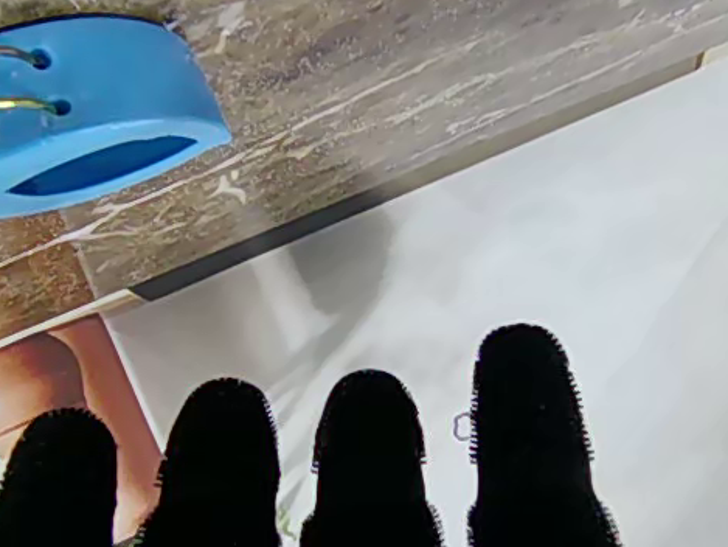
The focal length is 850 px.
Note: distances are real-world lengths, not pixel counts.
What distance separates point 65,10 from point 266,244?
1.398 ft

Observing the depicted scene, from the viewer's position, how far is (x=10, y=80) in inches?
7.20

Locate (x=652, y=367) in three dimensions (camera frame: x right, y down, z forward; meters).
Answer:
(0.230, 0.075, 0.669)

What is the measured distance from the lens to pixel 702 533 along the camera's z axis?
652mm

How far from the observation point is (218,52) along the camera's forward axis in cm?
24.7

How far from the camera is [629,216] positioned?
686 mm

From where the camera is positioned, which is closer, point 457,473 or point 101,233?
point 101,233

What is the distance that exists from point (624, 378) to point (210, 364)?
32.3 cm

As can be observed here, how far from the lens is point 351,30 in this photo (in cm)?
27.5

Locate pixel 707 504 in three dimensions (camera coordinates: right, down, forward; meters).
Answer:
(0.271, 0.182, 0.655)

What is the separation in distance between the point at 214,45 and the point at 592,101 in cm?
49.0

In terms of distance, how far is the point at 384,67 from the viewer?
325 mm

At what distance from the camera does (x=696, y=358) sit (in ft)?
2.209

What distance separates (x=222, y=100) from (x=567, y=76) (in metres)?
0.265

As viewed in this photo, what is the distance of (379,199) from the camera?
25.52 inches

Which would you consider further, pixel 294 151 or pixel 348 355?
pixel 348 355

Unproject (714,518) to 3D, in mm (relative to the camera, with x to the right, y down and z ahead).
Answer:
(277, 193, 654)

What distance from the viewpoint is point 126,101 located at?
0.635ft

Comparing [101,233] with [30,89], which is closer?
[30,89]

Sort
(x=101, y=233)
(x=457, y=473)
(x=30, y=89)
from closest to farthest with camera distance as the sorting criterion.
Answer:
(x=30, y=89) → (x=101, y=233) → (x=457, y=473)

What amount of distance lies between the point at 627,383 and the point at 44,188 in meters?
0.547

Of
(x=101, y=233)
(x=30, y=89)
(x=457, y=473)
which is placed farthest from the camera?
(x=457, y=473)

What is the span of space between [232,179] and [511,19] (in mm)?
142
